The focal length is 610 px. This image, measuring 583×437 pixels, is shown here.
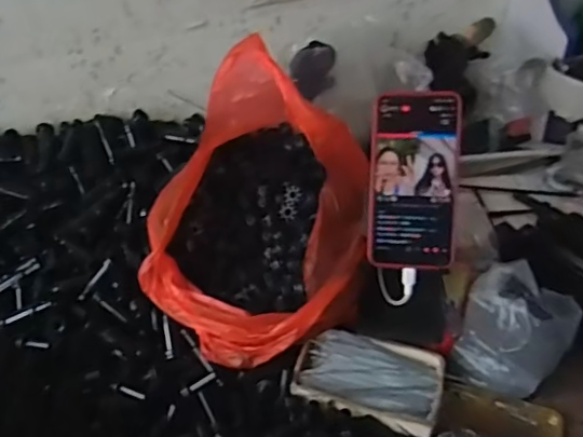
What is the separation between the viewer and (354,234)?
2.015 ft

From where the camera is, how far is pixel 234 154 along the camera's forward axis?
694mm

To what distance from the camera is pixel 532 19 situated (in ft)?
2.99

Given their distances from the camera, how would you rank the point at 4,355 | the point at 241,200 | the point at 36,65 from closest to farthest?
the point at 4,355 < the point at 241,200 < the point at 36,65

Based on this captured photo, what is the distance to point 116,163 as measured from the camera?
2.541 feet

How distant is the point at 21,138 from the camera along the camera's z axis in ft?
2.56

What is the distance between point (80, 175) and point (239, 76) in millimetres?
262

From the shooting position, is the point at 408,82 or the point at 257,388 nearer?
the point at 257,388

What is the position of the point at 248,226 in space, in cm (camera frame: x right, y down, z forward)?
(-4.6, 0.8, 63.7)

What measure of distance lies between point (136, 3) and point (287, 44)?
0.22 meters

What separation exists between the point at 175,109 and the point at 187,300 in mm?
377

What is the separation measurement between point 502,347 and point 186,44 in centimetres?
53.7

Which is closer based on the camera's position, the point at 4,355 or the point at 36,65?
the point at 4,355

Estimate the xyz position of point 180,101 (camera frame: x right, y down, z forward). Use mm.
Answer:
(-160, -166, 863)

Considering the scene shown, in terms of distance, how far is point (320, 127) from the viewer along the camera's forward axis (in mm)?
606

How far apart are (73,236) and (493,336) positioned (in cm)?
45.6

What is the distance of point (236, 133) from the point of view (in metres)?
0.68

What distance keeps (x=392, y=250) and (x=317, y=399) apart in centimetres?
15.6

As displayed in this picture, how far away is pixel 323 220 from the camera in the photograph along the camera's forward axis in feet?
2.01

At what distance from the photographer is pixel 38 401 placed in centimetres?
53.0

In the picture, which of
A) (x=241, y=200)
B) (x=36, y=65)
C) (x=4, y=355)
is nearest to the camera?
(x=4, y=355)

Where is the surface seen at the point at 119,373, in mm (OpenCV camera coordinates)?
(-165, 149, 563)

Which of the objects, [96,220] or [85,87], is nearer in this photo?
[96,220]
